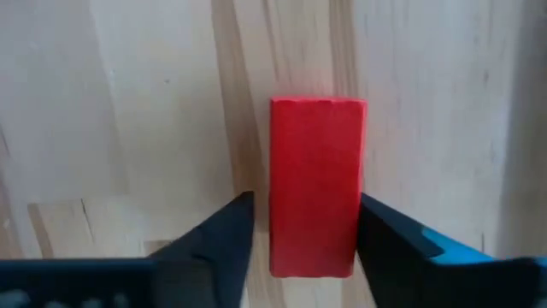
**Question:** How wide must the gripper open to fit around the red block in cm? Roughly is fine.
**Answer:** 3

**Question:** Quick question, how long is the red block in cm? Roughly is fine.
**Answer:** 6

